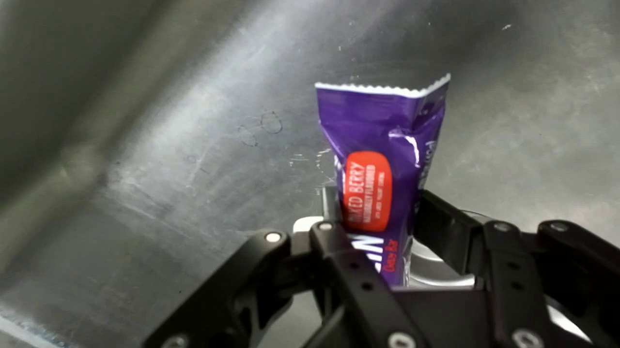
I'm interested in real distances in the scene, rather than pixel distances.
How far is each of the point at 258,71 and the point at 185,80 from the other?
0.052m

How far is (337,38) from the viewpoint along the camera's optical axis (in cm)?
20.2

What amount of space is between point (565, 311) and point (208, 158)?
0.234 m

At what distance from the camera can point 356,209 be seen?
143 mm

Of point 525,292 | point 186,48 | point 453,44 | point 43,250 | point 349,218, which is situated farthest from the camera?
point 43,250

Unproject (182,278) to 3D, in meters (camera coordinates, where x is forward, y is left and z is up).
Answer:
(0.310, 0.115, -0.095)

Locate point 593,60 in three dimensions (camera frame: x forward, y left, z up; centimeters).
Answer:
(18.5, -14.7, 5.8)

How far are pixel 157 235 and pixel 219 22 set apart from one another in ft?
0.634

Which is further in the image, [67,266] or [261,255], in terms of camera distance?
[67,266]

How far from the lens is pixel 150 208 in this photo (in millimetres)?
305

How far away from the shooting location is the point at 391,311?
78mm

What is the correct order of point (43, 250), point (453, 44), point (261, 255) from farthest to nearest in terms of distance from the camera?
point (43, 250), point (453, 44), point (261, 255)

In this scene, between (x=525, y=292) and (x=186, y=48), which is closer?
(x=525, y=292)

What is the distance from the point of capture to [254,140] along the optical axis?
257 millimetres

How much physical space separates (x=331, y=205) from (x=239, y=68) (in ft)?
0.409

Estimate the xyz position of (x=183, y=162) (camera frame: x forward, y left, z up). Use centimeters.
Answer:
(27.9, 10.2, 0.6)

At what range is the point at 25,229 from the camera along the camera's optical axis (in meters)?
0.233

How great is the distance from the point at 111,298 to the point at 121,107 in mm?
142

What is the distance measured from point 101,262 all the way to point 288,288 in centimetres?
21.6

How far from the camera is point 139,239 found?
0.297m

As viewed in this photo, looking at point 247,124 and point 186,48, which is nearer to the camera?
point 186,48

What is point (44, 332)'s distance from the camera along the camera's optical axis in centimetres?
23.1

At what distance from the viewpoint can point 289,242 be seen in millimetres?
120
